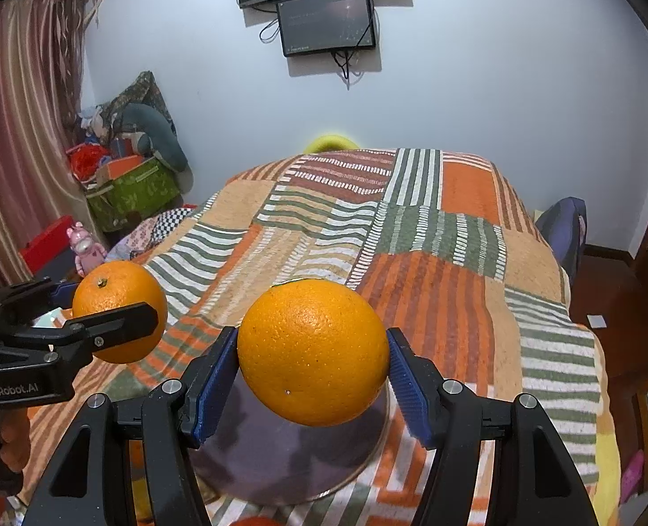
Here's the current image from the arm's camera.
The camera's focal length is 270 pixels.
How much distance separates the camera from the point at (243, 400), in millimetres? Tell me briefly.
I'd say 227 millimeters.
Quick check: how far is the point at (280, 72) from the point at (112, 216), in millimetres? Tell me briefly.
~1155 millimeters
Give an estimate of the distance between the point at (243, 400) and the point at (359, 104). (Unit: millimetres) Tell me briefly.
Approximately 1194 millimeters.
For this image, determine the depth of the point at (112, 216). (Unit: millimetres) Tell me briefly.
Maybe 1168 millimeters.
